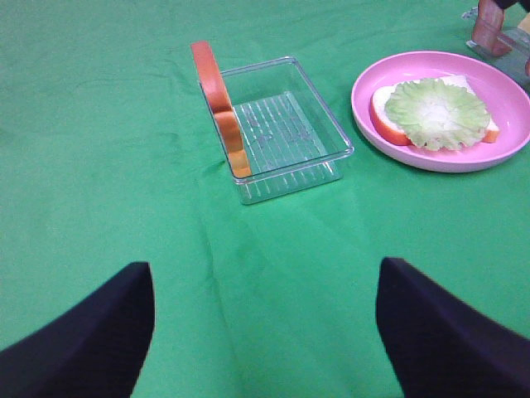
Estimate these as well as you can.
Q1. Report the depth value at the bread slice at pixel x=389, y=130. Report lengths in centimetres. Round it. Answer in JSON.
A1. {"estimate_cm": 48}

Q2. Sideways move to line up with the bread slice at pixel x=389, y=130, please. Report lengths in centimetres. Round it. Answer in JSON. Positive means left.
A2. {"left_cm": -15}

